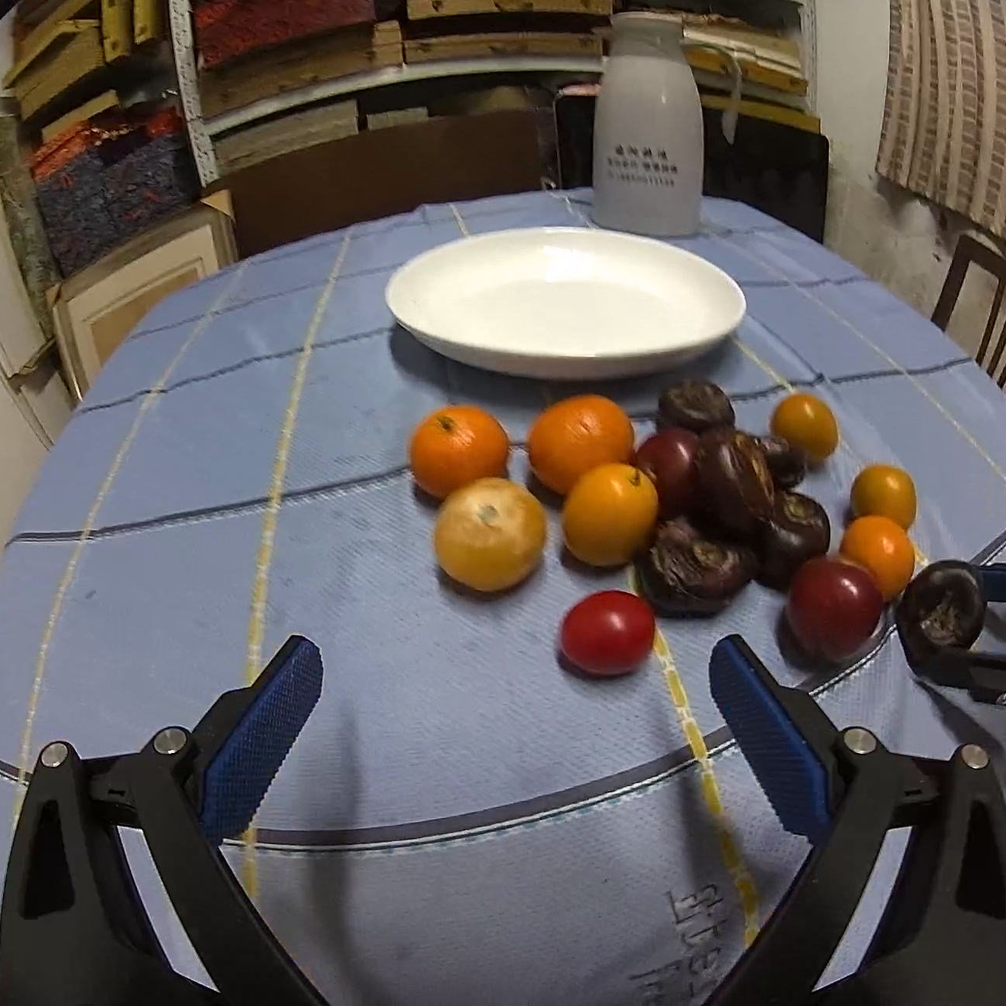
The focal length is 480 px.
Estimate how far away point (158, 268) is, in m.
0.857
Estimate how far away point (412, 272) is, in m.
0.331
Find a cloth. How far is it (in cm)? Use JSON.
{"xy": [480, 822], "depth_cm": 12.3}
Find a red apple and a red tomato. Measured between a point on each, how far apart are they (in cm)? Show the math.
Red apple: at (832, 599), depth ≈ 13.1 cm
Red tomato: at (608, 630), depth ≈ 14.3 cm
Difference across the image ≈ 7.7 cm
Depth difference = 14.3 - 13.1 = 1.2 cm
Straight-line distance = √(difference across the image² + depth difference²) = √(7.7² + 1.2²) = 7.8 cm
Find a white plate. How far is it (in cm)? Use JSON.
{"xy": [535, 302], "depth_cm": 33.7}
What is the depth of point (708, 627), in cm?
16.4
